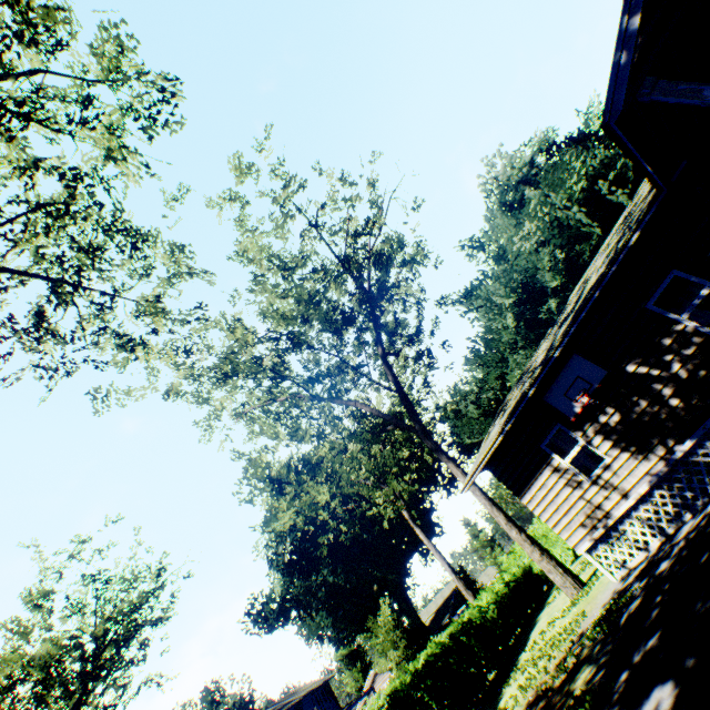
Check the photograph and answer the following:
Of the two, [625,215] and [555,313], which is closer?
[625,215]

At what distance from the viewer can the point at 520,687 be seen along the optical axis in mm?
9484

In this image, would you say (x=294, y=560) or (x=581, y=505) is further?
(x=294, y=560)

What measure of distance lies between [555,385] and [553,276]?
68.7 ft

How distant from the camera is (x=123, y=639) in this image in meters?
32.6

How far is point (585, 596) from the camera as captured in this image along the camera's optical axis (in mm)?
12102

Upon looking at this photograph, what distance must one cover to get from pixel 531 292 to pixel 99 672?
165 feet

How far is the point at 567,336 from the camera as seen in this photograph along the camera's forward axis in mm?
9477

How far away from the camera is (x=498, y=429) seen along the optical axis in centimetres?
1173

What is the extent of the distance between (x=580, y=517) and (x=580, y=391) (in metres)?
4.16

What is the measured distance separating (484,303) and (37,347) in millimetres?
30980

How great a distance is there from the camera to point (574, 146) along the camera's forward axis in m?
34.8

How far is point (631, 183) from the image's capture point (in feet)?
85.7

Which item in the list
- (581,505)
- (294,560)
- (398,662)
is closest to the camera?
(581,505)

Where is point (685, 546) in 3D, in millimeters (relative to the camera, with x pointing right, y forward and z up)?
(6987, 7516, -4051)

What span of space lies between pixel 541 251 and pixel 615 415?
23.5 m

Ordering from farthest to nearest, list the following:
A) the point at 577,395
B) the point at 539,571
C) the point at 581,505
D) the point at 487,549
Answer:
the point at 487,549
the point at 539,571
the point at 581,505
the point at 577,395

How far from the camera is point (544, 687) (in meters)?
7.95

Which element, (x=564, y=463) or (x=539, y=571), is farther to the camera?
(x=539, y=571)

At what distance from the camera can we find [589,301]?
9.01 meters

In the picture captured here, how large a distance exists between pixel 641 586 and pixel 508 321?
25705mm

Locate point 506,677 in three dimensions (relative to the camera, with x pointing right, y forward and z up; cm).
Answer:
(521, 1222, -1109)

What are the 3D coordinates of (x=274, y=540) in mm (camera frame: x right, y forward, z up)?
(-8730, 38531, -20169)
